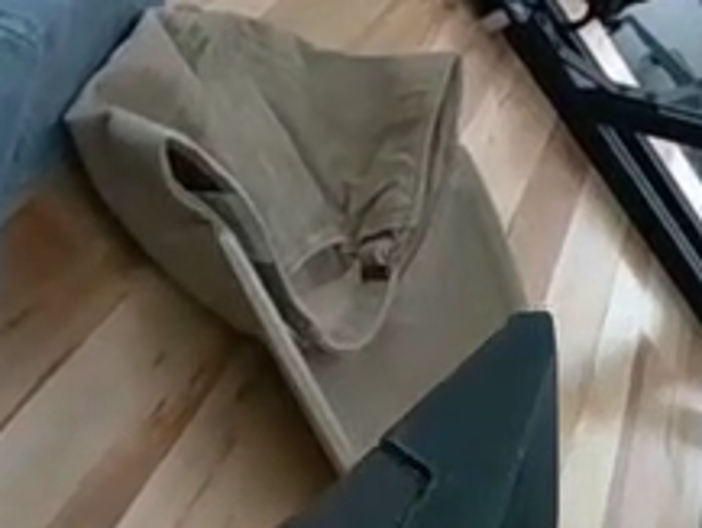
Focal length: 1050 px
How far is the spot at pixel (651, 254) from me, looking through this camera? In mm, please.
I'd say 761mm.

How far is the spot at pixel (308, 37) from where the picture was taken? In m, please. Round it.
Estimated at 0.54m.

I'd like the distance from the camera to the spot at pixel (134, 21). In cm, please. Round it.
41cm from the camera.

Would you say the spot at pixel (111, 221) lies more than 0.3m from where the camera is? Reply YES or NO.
YES.

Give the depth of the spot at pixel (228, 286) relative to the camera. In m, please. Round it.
The camera is 0.38m from the spot at pixel (228, 286).

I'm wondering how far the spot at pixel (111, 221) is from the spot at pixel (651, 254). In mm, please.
About 474mm apart.

